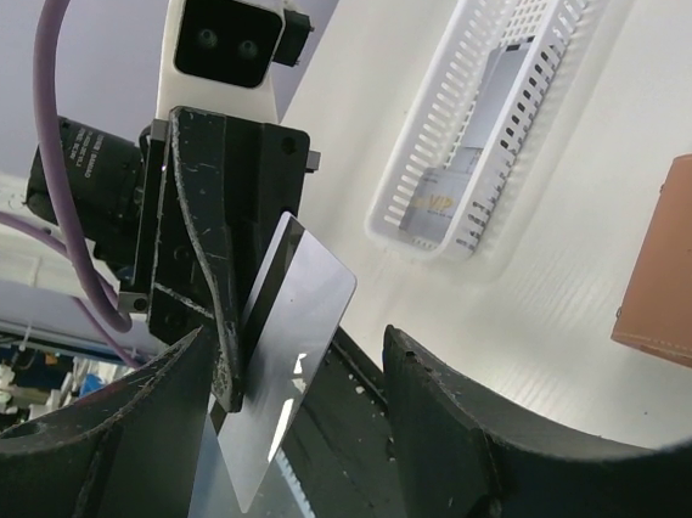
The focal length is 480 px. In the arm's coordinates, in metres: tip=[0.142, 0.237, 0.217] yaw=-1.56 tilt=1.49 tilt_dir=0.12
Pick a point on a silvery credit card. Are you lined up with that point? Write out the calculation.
Silvery credit card: at (303, 287)
Going straight down, the gripper lands at: (298, 337)
Offset right in the image ≈ 0.012 m
Offset up in the image ≈ 0.010 m
Image right, in the arm's axes = (cos(yaw), sin(yaw)) = (cos(-1.56), sin(-1.56)) = (0.011, -1.000)
Image up, in the arm's axes = (-sin(yaw), cos(yaw)) = (1.000, 0.011)
Move = offset right × image right + offset up × image up = 0.012 × (0.011, -1.000) + 0.010 × (1.000, 0.011) = (0.010, -0.012) m
Goal = tip + move = (0.142, 0.237) + (0.010, -0.012) = (0.152, 0.225) m
Length of the move = √(0.010² + (-0.012)²) = 0.016 m
Lined up (within 0.02 m)? 0.016 < 0.02, so yes
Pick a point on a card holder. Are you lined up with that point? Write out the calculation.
Card holder: at (657, 322)
Going straight down, the gripper lands at: (298, 337)
Offset right in the image ≈ 0.048 m
Offset up in the image ≈ 0.042 m
Image right, in the arm's axes = (cos(yaw), sin(yaw)) = (cos(-1.56), sin(-1.56)) = (0.011, -1.000)
Image up, in the arm's axes = (-sin(yaw), cos(yaw)) = (1.000, 0.011)
Move = offset right × image right + offset up × image up = 0.048 × (0.011, -1.000) + 0.042 × (1.000, 0.011) = (0.043, -0.048) m
Goal = tip + move = (0.142, 0.237) + (0.043, -0.048) = (0.185, 0.189) m
Length of the move = √(0.043² + (-0.048)²) = 0.064 m
Lined up (within 0.02 m)? 0.064 ≥ 0.02, so no
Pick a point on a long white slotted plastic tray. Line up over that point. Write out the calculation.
Long white slotted plastic tray: at (500, 12)
Going straight down, the gripper lands at: (298, 337)
Offset right in the image ≈ 0.032 m
Offset up in the image ≈ 0.349 m
Image right, in the arm's axes = (cos(yaw), sin(yaw)) = (cos(-1.56), sin(-1.56)) = (0.011, -1.000)
Image up, in the arm's axes = (-sin(yaw), cos(yaw)) = (1.000, 0.011)
Move = offset right × image right + offset up × image up = 0.032 × (0.011, -1.000) + 0.349 × (1.000, 0.011) = (0.349, -0.028) m
Goal = tip + move = (0.142, 0.237) + (0.349, -0.028) = (0.491, 0.209) m
Length of the move = √(0.349² + (-0.028)²) = 0.350 m
Already lined up (within 0.02 m)? 0.350 ≥ 0.02, so no
